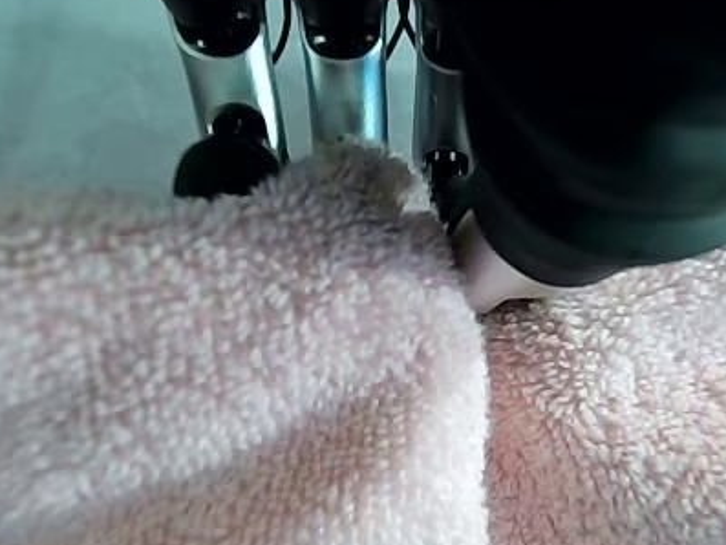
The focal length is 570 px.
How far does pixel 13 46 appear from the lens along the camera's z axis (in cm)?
16.6

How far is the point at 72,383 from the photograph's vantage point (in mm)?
101

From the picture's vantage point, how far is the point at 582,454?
0.082 metres

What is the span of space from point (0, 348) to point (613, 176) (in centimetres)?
9.6

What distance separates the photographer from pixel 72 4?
16.6 centimetres

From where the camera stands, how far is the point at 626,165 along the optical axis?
6.5cm

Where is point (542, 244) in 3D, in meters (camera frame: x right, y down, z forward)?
(0.027, -0.004, 0.082)

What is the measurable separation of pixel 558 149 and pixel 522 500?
0.053m

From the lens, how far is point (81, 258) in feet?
0.327

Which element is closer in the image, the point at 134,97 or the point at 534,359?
the point at 534,359

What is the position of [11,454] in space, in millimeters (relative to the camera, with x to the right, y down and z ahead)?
(-57, 30, 101)

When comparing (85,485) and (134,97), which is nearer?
(85,485)

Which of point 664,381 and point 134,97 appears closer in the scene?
point 664,381

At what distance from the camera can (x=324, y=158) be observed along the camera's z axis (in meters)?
0.106

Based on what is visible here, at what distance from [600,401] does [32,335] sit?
0.091 m

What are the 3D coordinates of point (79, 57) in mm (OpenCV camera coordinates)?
(-74, -57, 167)

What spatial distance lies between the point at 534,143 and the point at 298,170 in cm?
4.7

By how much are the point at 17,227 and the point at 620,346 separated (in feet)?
0.326

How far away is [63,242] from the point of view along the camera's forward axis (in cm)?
10.1

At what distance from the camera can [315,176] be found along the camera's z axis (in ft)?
0.333
